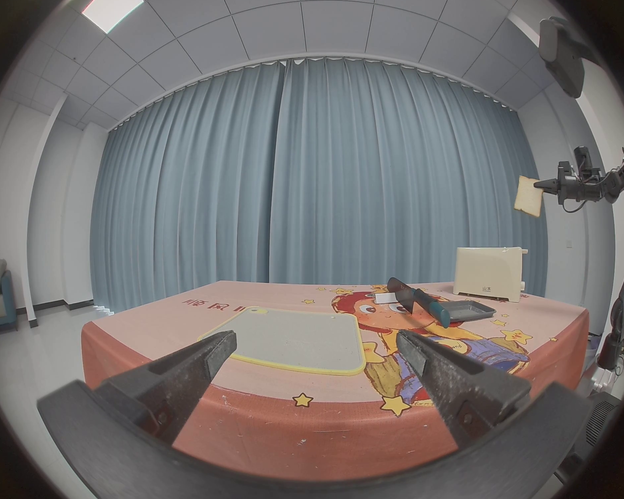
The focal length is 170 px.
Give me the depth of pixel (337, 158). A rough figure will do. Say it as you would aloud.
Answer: one hundred fifteen centimetres
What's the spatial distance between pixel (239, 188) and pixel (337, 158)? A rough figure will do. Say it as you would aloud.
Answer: seventy-five centimetres
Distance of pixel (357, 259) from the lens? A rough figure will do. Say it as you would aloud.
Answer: one hundred fourteen centimetres
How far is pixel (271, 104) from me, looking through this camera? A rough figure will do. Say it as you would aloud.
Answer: one hundred seventeen centimetres
